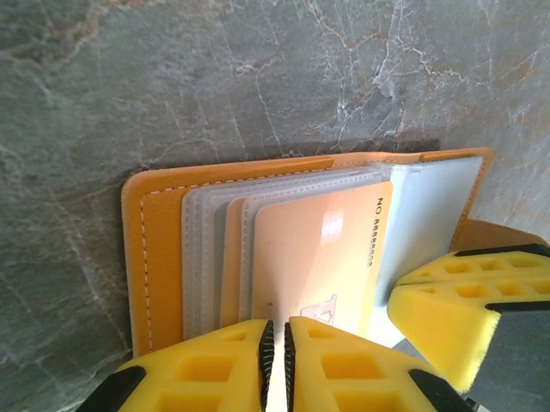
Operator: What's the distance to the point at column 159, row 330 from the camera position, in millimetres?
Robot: 79
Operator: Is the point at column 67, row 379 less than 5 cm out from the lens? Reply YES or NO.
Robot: NO
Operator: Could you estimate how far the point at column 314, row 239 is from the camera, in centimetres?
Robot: 9.4
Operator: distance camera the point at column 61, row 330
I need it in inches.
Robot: 2.7
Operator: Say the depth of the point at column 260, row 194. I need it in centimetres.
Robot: 7.9
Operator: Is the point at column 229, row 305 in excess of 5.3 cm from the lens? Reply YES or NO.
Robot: YES
